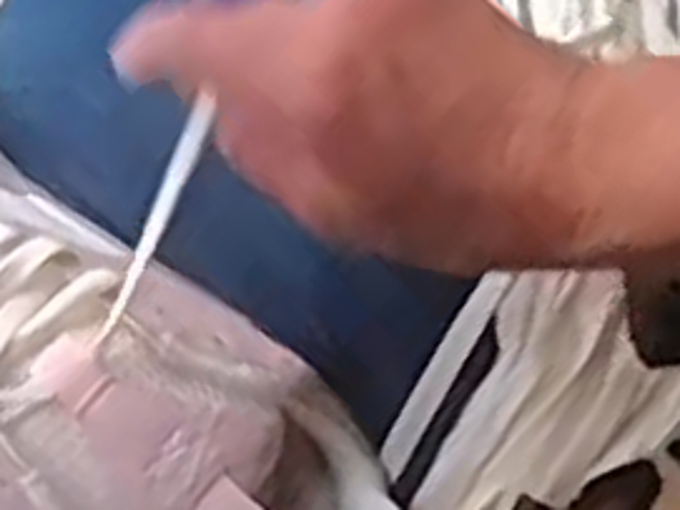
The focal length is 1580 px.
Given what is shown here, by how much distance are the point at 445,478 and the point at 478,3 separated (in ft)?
0.55

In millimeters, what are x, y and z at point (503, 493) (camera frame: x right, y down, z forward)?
(48, 70, 481)

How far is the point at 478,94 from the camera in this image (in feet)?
1.26

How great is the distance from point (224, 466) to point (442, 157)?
0.14 meters

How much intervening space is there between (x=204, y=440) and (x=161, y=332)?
0.112 ft

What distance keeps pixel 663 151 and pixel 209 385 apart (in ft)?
0.54

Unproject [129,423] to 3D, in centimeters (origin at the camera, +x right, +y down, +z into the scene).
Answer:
(-6.2, 4.9, 46.4)

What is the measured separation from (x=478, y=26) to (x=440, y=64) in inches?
0.70

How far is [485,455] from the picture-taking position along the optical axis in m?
0.49

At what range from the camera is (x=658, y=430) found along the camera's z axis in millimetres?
473

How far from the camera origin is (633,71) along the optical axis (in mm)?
392

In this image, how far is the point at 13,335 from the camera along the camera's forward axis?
1.521ft

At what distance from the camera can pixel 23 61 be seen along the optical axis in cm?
52.3

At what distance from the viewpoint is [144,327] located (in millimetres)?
471

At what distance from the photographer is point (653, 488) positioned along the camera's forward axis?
0.45 metres

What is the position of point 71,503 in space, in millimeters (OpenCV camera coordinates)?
(-78, 72, 459)

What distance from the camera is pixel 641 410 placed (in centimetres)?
47.5
